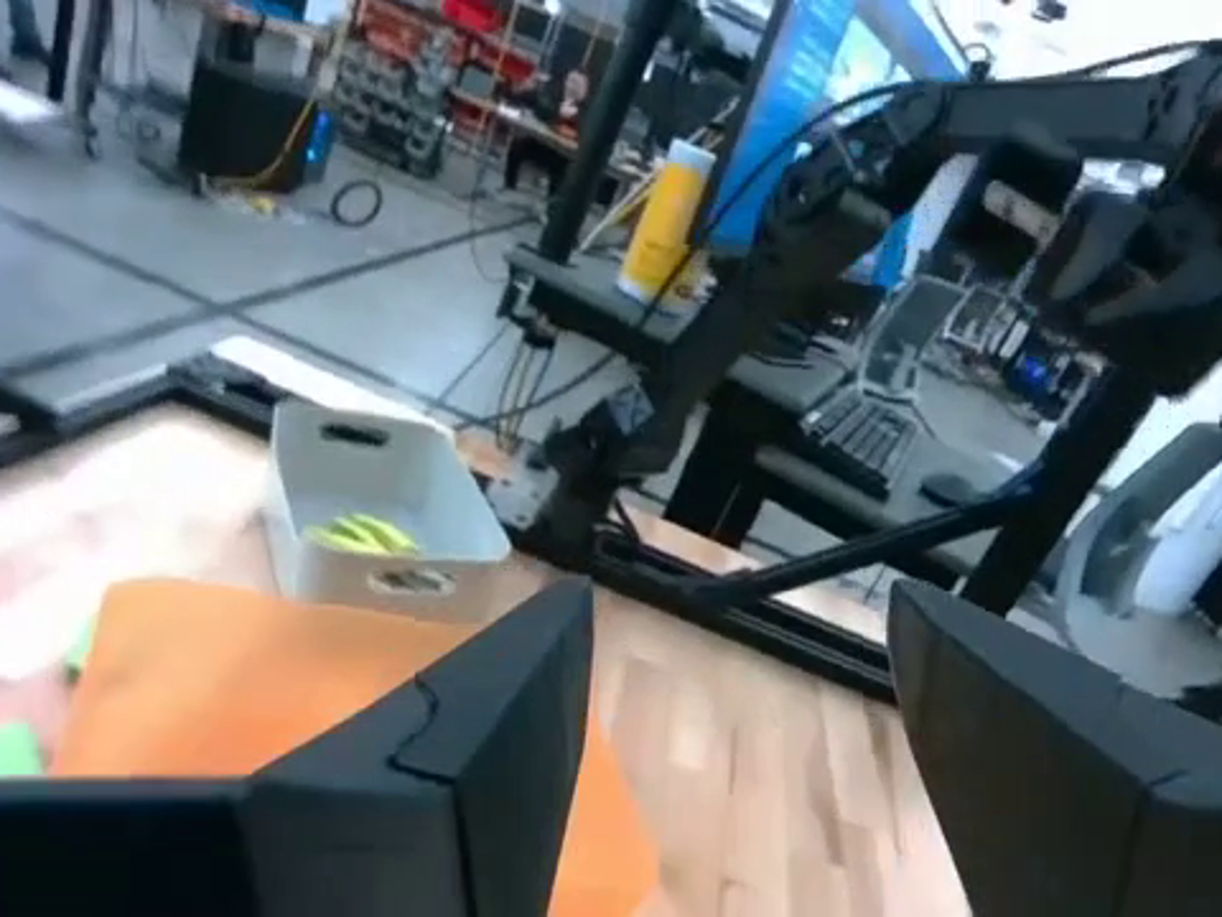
**Looking at this image, is the box near column 357, row 462 too wide for a gripper whose fingers open to 0.28 metres? True or false?**
false

**Hey, the place where the green block near column 6, row 739 is: how would the box near column 357, row 462 have to move to get there, in the camera's left/right, up/down and forward/back?**
left by 0.056 metres / down by 0.130 metres / back by 0.288 metres

